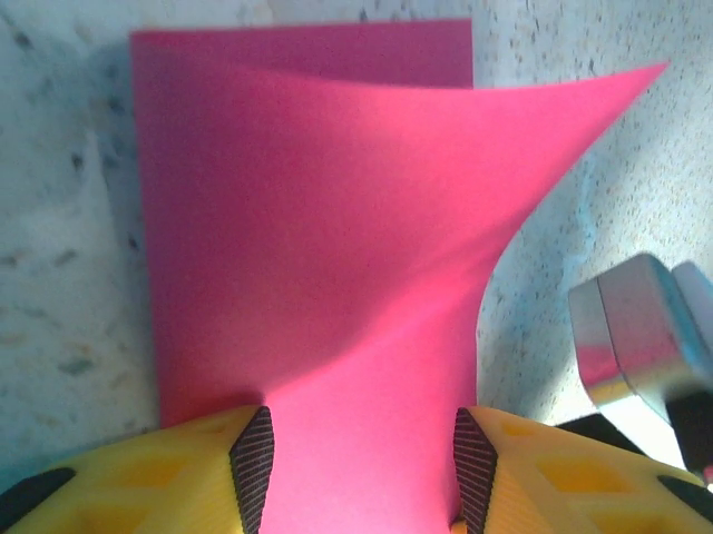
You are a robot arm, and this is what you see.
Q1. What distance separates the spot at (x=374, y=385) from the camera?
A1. 4.5 inches

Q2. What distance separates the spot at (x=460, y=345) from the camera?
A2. 5.4 inches

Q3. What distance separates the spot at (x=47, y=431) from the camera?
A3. 2.7 inches

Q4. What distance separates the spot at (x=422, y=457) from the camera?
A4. 5.5 inches

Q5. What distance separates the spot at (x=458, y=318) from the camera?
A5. 5.2 inches

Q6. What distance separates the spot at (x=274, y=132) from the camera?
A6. 3.0 inches

